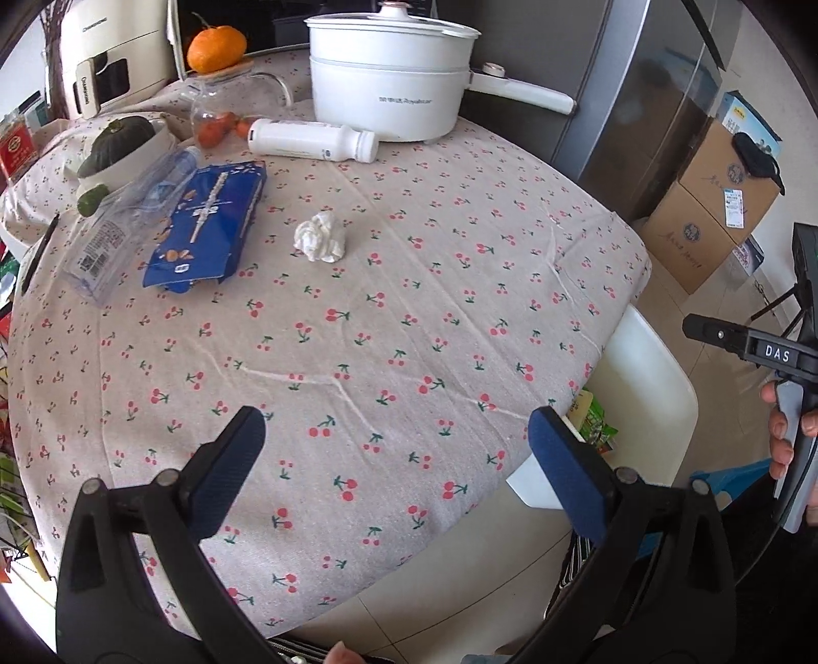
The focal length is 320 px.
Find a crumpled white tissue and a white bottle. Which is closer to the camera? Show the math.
Crumpled white tissue: pixel (321, 237), depth ≈ 24.5 cm
White bottle: pixel (312, 140), depth ≈ 31.5 cm
Compare the depths: 24.5 < 31.5
Closer: crumpled white tissue
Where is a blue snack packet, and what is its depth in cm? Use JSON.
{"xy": [206, 230], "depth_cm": 23.5}
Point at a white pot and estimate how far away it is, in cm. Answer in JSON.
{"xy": [390, 85], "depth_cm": 28.9}
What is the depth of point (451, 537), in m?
0.404
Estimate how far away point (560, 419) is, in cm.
9.1
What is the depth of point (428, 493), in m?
0.170
